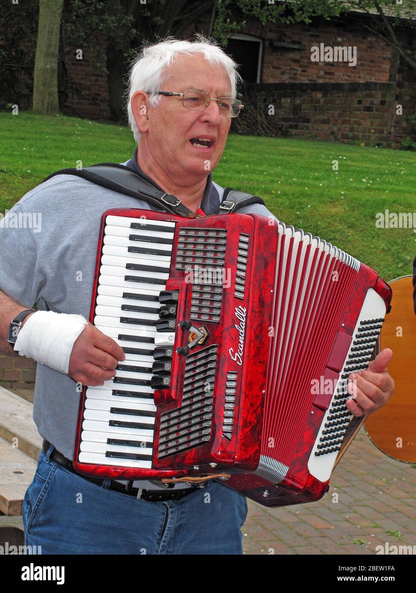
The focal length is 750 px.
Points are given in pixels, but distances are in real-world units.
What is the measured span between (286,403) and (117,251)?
0.68 meters

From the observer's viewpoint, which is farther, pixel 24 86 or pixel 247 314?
pixel 24 86

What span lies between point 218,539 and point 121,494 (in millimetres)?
393

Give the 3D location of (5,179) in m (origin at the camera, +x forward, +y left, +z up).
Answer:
(7.43, 2.02, 1.16)

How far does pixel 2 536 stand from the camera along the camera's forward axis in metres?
3.52

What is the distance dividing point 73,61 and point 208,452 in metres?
16.4

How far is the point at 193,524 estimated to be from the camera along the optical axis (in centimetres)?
236

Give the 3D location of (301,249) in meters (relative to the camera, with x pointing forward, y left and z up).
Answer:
(2.29, -0.29, 0.14)

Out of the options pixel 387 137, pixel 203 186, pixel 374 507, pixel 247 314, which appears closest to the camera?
pixel 247 314

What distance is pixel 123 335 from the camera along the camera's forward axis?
2.08 meters

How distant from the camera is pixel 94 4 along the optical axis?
14898mm

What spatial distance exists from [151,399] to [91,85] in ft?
53.8

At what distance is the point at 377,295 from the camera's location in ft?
8.14

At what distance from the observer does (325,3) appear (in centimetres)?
1534

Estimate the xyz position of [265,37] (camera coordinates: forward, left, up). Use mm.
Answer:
(19078, -1472, 6624)

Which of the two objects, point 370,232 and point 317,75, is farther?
point 317,75

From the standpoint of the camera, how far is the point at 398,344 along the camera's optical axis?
3.68 meters

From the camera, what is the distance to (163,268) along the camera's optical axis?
83.6 inches

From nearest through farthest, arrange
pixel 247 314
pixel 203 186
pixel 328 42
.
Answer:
pixel 247 314, pixel 203 186, pixel 328 42

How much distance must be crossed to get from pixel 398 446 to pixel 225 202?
5.89 ft

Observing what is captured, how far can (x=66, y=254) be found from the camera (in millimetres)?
2236

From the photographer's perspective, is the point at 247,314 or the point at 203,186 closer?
the point at 247,314

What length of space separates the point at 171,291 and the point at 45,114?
11.6 m
